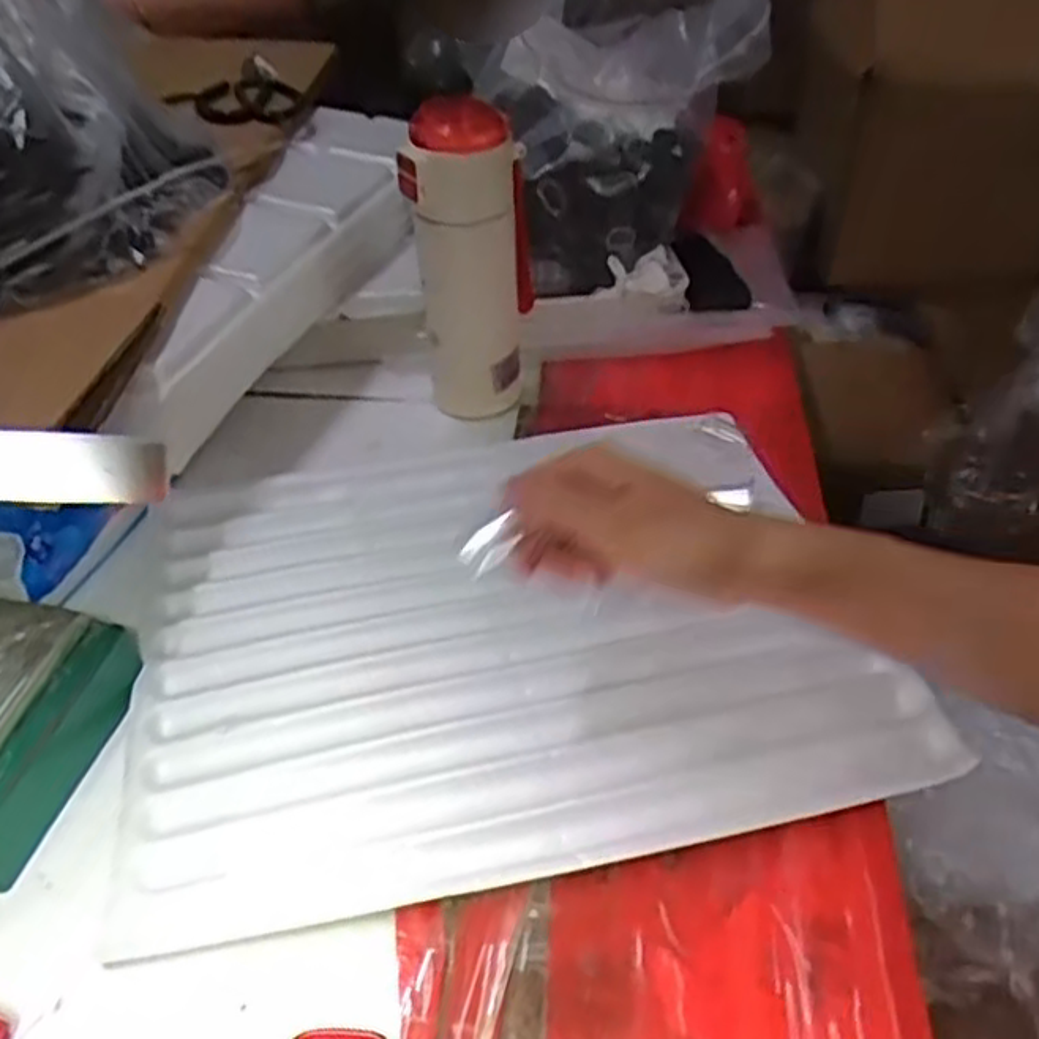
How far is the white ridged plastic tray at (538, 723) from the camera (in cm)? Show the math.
Edges: (103, 921), (973, 756)
True span ≈ 49.5 cm
Apparent span = √((973 − 103)² + (921 − 756)²) = 886 px
Focal length ≈ 930 px
Distance = focal length × true span ÷ apparent span = 930 × 49.5 ÷ 886 = 52.0 cm
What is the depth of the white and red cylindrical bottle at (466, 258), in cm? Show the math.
Edges: (455, 96), (462, 420)
True span ≈ 21.6 cm
Apparent span = √((462 − 455)² + (420 − 96)²) = 324 px
Distance = focal length × true span ÷ apparent span = 930 × 21.6 ÷ 324 = 62.0 cm
